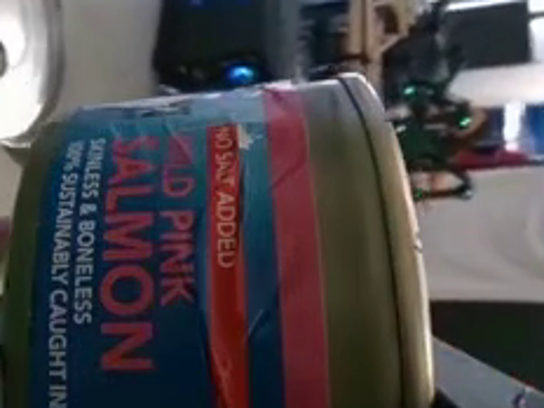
From the lens, the spot at (212,15) is about 337 cm away.
The distance from the camera to the pink salmon tin at (207,369) is 8 cm.
Between the spot at (205,52) and the spot at (212,256), the one lying at greater depth is the spot at (205,52).
The distance separating the spot at (205,52) and the spot at (207,247) is roughly 331 cm.
The estimated depth of the spot at (139,172) from the camera is 9 cm.
The camera sees the spot at (73,233) at a depth of 8 cm.
The Euclidean distance from the pink salmon tin at (207,369) to the spot at (73,233) measures 2 cm.
